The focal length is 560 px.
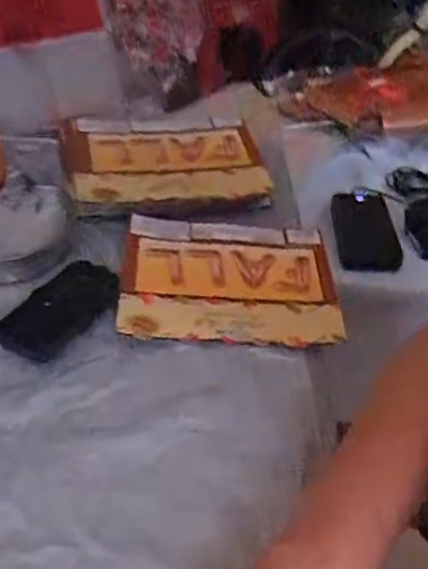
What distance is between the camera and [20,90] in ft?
3.87

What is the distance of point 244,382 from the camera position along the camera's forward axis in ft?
1.43

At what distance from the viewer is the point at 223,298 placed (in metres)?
0.50

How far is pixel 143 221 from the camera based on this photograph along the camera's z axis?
0.57 m

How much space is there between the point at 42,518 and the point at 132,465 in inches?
2.68

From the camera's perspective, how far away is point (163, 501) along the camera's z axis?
0.36 metres

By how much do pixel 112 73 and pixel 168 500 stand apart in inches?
39.52

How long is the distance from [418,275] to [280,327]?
1.004ft

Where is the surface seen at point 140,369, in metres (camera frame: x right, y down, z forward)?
(-0.058, 0.067, 0.435)

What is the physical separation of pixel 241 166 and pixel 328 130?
0.37 meters

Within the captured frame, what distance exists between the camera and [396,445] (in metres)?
0.35

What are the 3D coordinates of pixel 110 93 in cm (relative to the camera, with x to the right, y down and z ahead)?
(-21.3, -38.5, 122.8)

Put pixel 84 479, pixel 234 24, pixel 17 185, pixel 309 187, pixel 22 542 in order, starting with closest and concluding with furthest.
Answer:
pixel 22 542
pixel 84 479
pixel 17 185
pixel 309 187
pixel 234 24

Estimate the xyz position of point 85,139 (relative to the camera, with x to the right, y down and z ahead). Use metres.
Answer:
(-0.139, -0.152, 0.637)

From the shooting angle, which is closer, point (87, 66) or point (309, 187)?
point (309, 187)

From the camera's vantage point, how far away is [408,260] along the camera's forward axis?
2.398 ft

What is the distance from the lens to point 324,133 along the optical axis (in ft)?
3.11

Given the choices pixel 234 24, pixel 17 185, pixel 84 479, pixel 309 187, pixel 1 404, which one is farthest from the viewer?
pixel 234 24

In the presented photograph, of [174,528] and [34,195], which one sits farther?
[34,195]

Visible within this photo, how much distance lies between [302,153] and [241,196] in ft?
1.18

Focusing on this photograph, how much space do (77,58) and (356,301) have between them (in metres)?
0.76

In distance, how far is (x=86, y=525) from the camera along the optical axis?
343mm

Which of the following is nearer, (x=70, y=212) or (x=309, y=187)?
(x=70, y=212)
